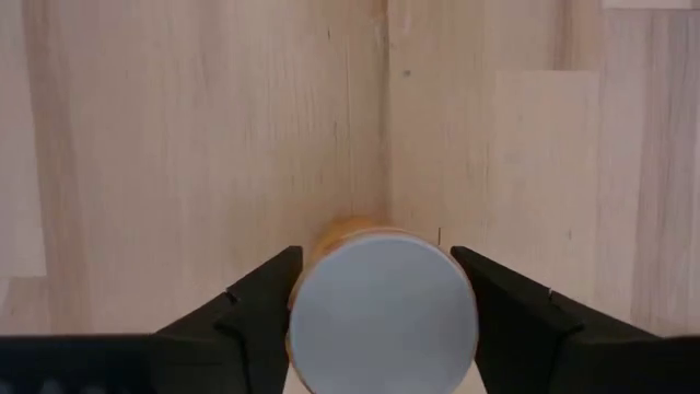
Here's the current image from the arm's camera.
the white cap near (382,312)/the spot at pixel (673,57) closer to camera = The white cap near (382,312).
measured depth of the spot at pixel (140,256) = 14 cm.
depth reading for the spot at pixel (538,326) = 7 cm.
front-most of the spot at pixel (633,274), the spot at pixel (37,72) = The spot at pixel (37,72).
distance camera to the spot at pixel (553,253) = 15 cm.
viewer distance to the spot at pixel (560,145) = 15 cm.
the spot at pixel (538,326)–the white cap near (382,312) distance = 3 cm.
